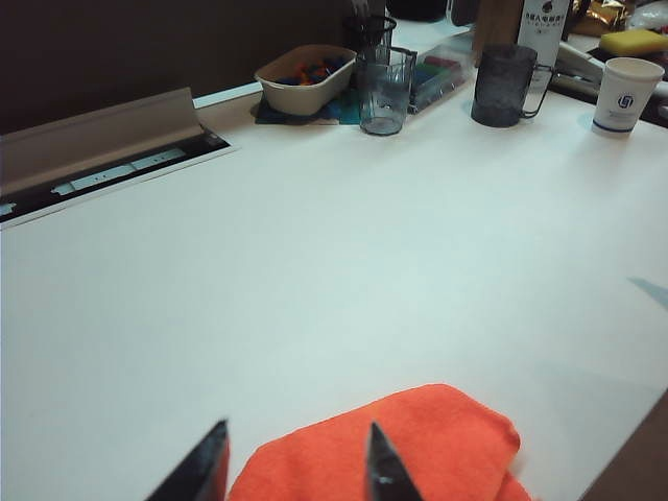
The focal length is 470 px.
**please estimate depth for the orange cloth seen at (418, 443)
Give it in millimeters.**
309 mm.

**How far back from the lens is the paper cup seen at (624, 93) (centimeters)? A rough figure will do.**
Maybe 63 cm.

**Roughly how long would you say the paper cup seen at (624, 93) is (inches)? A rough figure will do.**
4 in.

